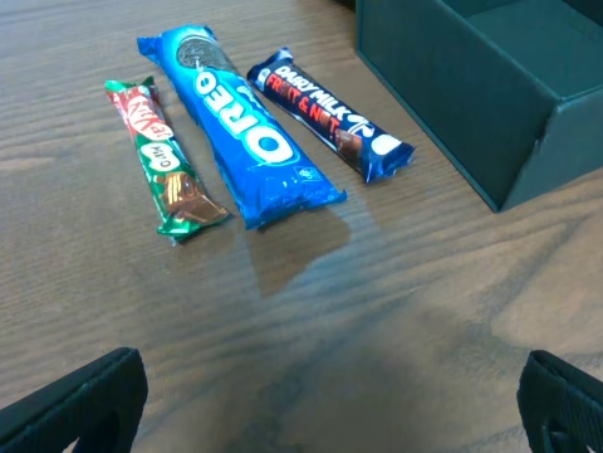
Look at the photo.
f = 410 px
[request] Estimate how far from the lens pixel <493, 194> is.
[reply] 0.230 m or so.
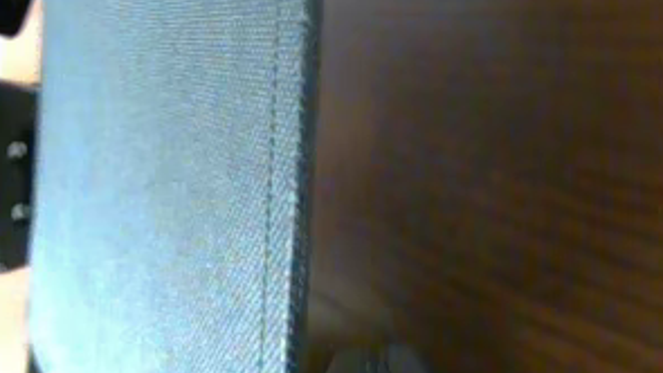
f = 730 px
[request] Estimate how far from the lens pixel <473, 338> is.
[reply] 0.195 m or so.
